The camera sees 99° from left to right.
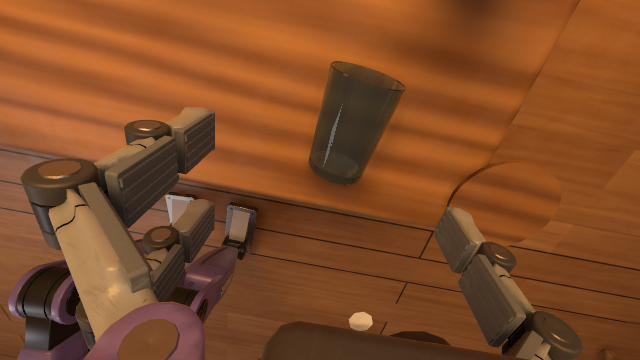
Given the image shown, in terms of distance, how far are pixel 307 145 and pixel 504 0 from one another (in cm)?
21.1

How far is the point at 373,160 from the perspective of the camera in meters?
0.302

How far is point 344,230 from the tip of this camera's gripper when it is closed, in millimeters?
812

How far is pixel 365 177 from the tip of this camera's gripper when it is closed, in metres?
0.167

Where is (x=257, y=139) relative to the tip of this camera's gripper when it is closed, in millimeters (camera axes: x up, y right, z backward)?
(55, -74, -145)

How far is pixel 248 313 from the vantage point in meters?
1.219

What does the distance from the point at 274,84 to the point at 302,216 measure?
0.693m

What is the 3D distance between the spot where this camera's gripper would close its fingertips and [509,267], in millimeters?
89

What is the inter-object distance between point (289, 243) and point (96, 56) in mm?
813

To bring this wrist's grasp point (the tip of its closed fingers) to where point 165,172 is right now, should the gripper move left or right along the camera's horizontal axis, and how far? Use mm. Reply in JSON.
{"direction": "left", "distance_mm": 61}

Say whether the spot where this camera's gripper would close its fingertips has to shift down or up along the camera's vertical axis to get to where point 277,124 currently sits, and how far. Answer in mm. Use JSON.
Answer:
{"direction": "up", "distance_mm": 69}

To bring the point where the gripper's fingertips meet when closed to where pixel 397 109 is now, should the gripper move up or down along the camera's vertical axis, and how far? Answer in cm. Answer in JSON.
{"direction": "up", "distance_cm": 8.1}

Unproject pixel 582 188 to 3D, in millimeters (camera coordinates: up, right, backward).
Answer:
(-25, 771, -804)

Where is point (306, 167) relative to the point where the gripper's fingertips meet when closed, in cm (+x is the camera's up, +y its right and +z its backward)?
(2.5, -2.1, -15.8)

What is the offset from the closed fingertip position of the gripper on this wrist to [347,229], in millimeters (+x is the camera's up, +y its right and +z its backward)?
(-160, 89, -788)

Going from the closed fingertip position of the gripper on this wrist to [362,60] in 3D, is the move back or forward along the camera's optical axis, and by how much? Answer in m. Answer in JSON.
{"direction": "forward", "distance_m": 0.099}

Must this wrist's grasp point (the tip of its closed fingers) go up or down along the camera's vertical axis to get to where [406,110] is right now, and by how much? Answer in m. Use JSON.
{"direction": "up", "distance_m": 0.080}

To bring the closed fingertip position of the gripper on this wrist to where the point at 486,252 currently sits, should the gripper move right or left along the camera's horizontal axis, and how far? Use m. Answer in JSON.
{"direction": "right", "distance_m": 0.069}

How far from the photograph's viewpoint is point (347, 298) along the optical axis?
1.122 m

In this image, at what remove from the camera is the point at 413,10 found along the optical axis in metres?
0.231
